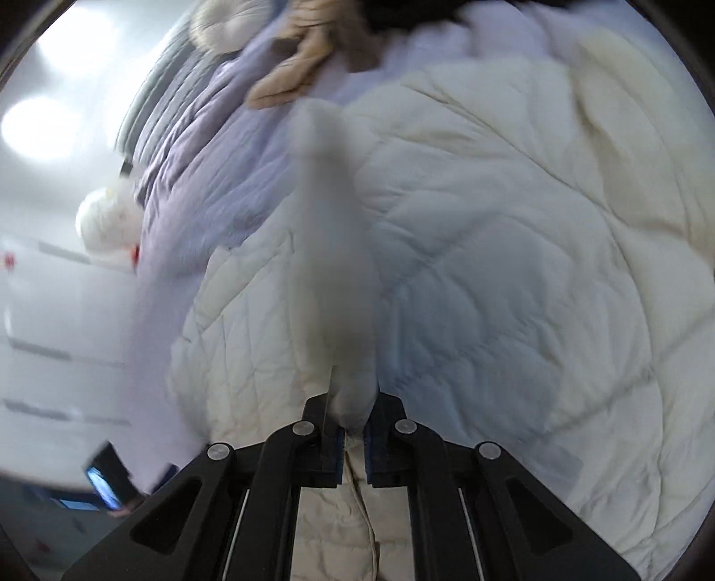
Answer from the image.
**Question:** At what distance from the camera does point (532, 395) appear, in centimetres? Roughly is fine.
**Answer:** about 8 centimetres

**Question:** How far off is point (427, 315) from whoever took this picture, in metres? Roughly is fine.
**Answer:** about 0.12 metres

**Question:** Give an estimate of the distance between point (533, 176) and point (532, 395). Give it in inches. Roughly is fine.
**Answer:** about 4 inches

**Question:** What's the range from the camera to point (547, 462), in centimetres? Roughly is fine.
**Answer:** about 7 centimetres

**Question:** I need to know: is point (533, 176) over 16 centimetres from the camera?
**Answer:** no

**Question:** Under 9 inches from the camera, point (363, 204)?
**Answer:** yes

